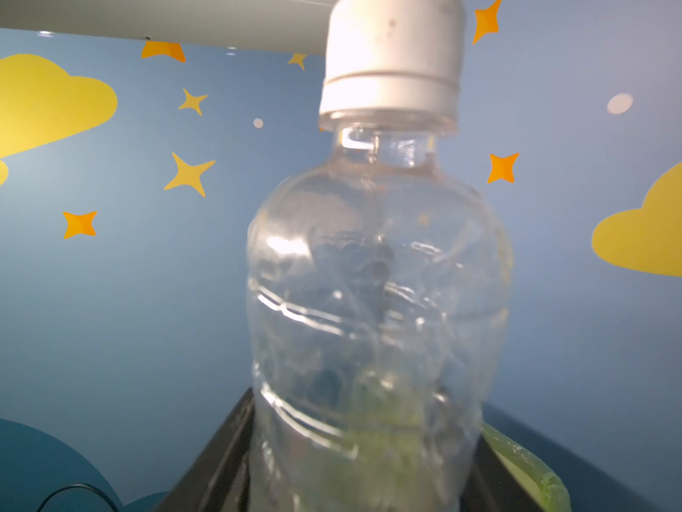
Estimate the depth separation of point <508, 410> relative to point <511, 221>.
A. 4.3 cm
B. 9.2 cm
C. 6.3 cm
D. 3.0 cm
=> B
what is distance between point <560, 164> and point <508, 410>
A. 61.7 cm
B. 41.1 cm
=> B
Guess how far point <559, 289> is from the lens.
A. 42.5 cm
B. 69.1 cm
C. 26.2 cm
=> A
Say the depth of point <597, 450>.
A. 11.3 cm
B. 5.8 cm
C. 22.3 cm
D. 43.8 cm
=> D
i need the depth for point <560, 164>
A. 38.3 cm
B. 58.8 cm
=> A
